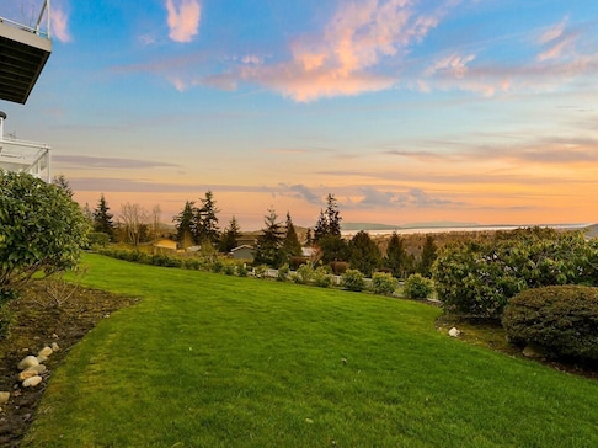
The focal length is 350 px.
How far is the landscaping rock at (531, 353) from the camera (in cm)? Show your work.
Edge pixels: (521, 350), (544, 357)
Actual span ~ 35.4 cm
Span in the image = sqrt((544 - 521)**2 + (357 - 350)**2) = 24 px
Distance = focal length * actual span / span in the image = 350 * 35.4 / 24 = 516.2 cm
